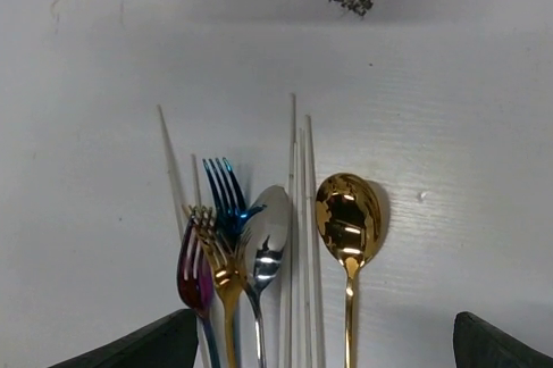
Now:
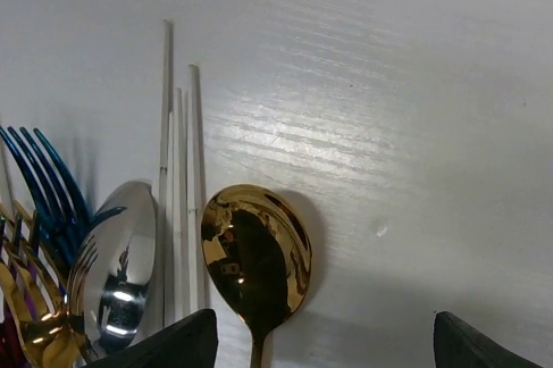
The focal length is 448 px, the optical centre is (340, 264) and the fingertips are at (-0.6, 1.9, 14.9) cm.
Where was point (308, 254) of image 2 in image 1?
[378, 217]
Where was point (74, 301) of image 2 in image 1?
[239, 262]
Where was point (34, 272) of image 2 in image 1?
[217, 244]
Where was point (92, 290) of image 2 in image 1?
[249, 257]
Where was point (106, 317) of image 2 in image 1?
[257, 272]
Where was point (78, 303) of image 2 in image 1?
[242, 263]
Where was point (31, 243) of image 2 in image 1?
[214, 227]
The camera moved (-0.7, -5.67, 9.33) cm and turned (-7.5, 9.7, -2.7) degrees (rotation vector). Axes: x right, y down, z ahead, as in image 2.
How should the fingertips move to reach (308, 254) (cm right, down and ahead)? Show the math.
In image 1: (378, 217)
Lens distortion: small
Without the rotation = (378, 217) rotated by (7.5, -9.7, 2.7) degrees = (306, 157)
Shift in y = 157 - 254 = -97 px
Pixels from centre = 157 - 264 = -107 px
Depth = (focal length × move down - pixels from centre × move ahead) / shift = (448 × (-5.67) - (-107) × 9.33) / (-97) = (-2540.16 - (-998.31)) / (-97) = -1541.85 / (-97) = 15.9 cm
Right of the camera = (x - centre x) × depth / focal length = (308 - 340) × 15.9 / 448 = -1.1 cm
Down from the camera = (y - centre y) × depth / focal length = (254 - 264) × 15.9 / 448 = -0.4 cm
From the fingertips = (right, down, depth) - fingertips = (-1.1, -0.4, 15.9) - (-0.6, 1.9, 14.9) = (-0.5, -2.3, 1.0) cm
Between the fingers? no
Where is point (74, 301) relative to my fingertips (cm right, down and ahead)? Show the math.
In image 1: (239, 262)
Lens distortion: small
Without the rotation = (239, 262) rotated by (7.5, -9.7, 2.7) degrees = (155, 194)
Shift in y = 194 - 301 = -107 px
Pixels from centre = 194 - 264 = -70 px
Depth = (focal length × move down - pixels from centre × move ahead) / shift = (448 × (-5.67) - (-70) × 9.33) / (-107) = (-2540.16 - (-653.1)) / (-107) = -1887.06 / (-107) = 17.6 cm
Right of the camera ≈ -10.6 cm
Down from the camera ≈ 1.5 cm
From the fingertips = (right, down, depth) - fingertips = (-10.6, 1.5, 17.6) - (-0.6, 1.9, 14.9) = (-10.0, -0.4, 2.7) cm
Between the fingers? no
